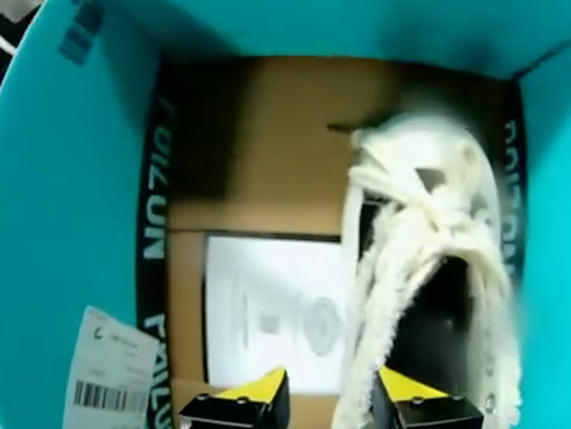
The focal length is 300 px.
sensor-to-shoe at pixel [433, 223] distance: 11.7 cm
sensor-to-white paper sheet at pixel [266, 308] distance: 20.2 cm
sensor-to-point [184, 425] distance: 7.3 cm
